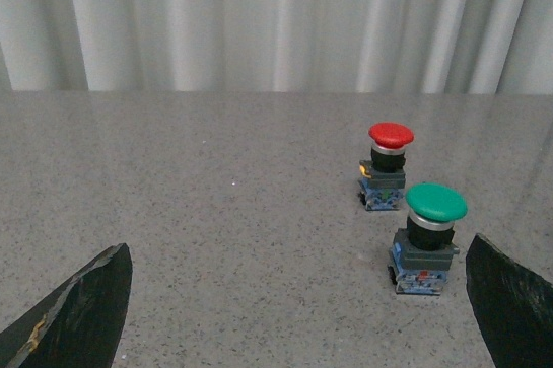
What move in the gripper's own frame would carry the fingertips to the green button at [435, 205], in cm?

Move 10.2 centimetres right, 7.8 centimetres down and 12.5 centimetres forward.

